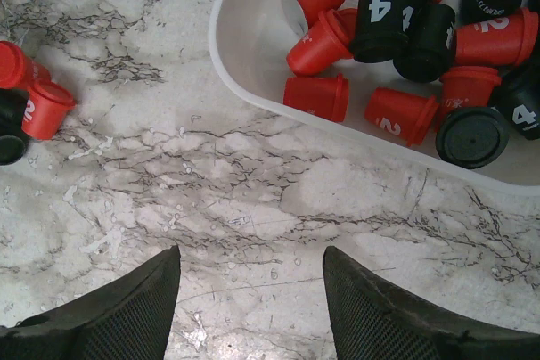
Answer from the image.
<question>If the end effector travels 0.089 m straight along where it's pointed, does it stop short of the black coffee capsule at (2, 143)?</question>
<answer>yes</answer>
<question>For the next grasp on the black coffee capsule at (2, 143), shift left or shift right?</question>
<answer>In this image, the black coffee capsule at (2, 143) sits on the gripper's left.</answer>
